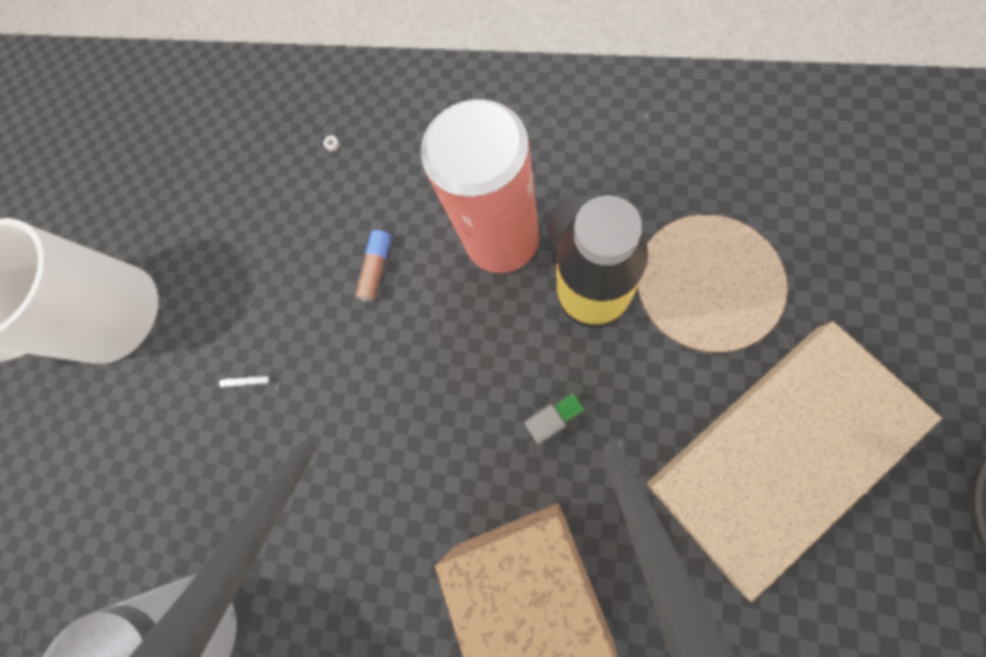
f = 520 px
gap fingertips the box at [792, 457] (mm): 235
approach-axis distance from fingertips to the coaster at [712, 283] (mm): 202
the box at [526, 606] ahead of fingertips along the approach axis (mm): 79
